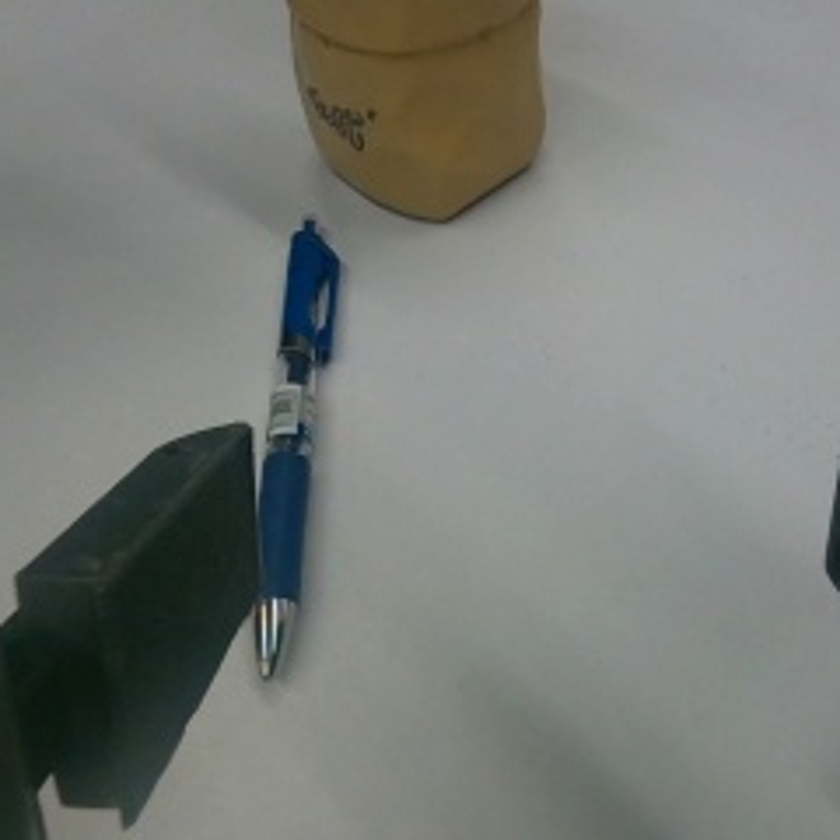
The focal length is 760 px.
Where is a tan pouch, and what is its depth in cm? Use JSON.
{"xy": [418, 68], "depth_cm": 20.6}
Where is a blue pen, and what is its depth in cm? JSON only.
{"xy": [313, 271], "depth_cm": 22.8}
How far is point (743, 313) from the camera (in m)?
0.212
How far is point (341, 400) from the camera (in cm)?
20.8
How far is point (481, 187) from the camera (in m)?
0.242
